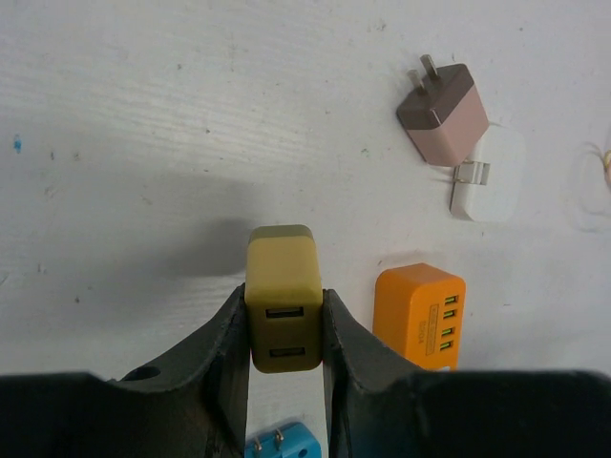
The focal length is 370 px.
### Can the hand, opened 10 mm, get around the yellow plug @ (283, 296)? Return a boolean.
False

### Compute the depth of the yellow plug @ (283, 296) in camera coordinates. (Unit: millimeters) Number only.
120

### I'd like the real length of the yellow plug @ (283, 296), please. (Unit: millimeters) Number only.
55

